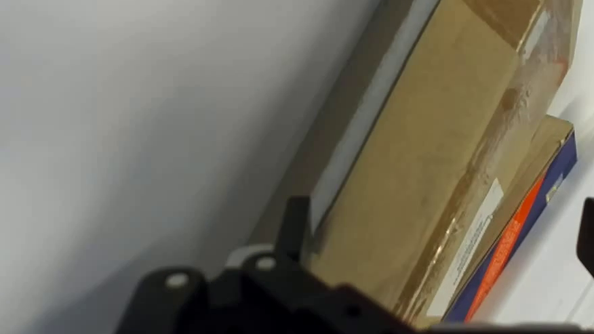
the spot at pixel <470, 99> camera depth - 18 cm
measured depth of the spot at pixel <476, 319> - 34 cm
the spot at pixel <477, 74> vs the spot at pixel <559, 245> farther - The spot at pixel <559, 245>
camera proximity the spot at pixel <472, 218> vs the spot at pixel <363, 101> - The spot at pixel <363, 101>
